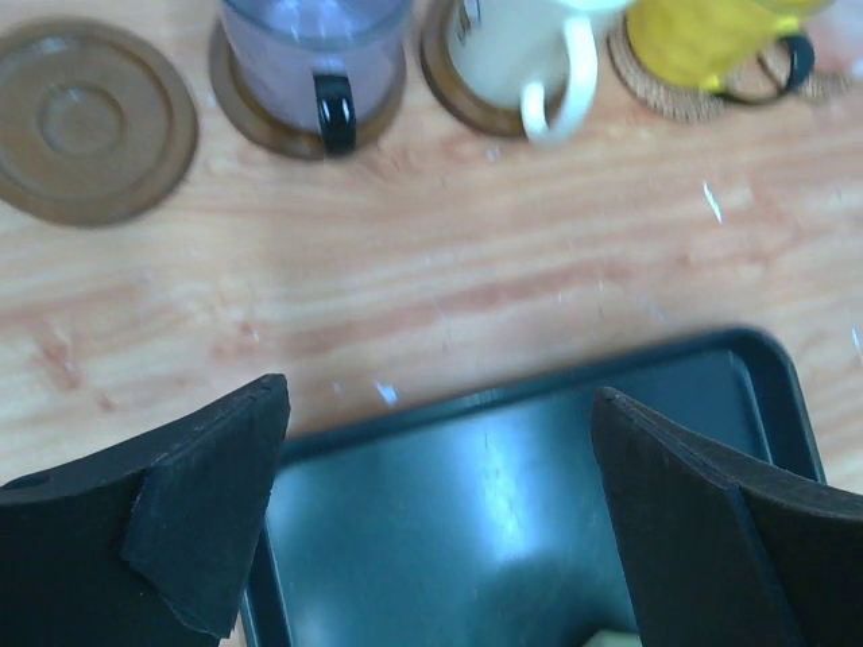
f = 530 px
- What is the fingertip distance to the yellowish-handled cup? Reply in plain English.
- approx 0.283 m
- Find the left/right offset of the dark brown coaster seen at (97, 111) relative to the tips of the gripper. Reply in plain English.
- From here, 0.183 m to the left.
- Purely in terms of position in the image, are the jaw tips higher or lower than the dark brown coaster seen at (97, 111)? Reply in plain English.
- In the image, the jaw tips appear lower than the dark brown coaster seen at (97, 111).
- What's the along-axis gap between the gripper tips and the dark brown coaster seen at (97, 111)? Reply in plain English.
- 0.178 m ahead.
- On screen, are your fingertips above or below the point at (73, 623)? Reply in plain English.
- In the frame, the fingertips are above the point at (73, 623).
